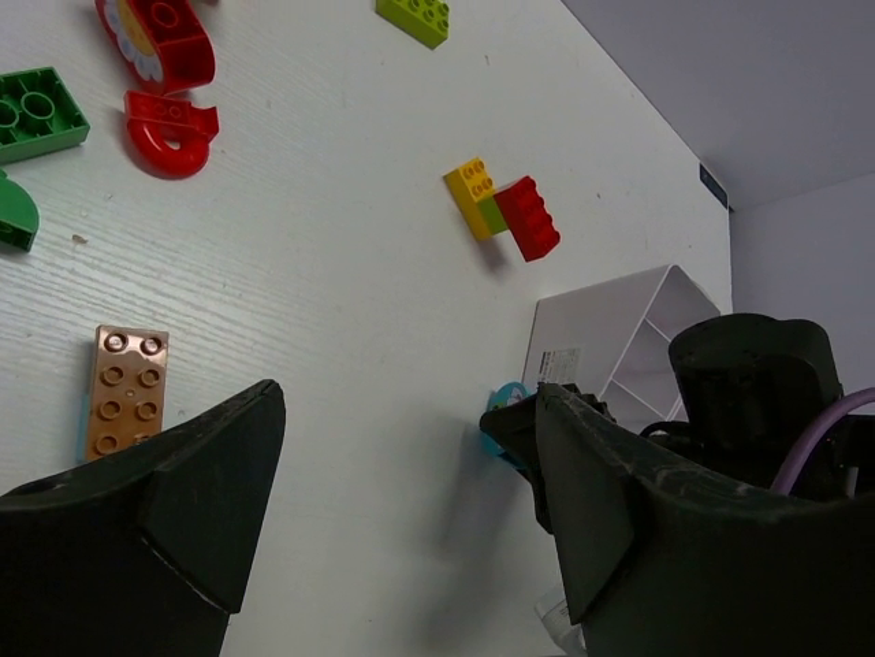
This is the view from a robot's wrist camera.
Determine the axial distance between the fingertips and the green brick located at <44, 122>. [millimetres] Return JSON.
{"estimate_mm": 158}

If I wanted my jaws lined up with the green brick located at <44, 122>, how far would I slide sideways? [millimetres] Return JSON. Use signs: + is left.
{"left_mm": 181}

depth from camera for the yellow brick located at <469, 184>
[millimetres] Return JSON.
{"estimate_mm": 452}

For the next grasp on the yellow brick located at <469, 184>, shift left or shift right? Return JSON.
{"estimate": "right"}

